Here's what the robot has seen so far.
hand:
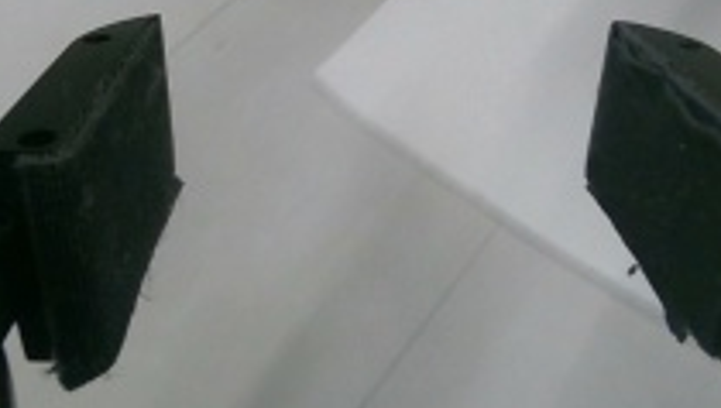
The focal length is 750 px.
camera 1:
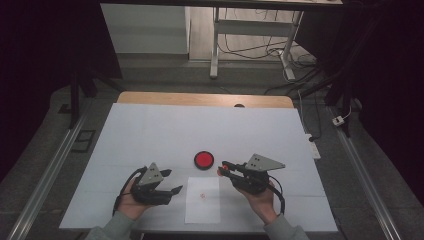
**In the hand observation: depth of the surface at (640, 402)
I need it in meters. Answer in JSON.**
{"result_m": 0.149}

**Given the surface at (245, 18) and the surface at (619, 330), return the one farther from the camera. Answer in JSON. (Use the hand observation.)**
{"result": "surface at (245, 18)"}

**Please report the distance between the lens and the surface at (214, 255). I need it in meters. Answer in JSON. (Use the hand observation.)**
{"result_m": 0.160}

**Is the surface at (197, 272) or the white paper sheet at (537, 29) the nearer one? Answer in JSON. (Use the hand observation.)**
{"result": "surface at (197, 272)"}

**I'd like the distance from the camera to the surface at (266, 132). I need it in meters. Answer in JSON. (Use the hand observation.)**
{"result_m": 0.175}

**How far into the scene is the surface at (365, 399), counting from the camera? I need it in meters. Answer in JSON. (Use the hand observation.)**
{"result_m": 0.148}

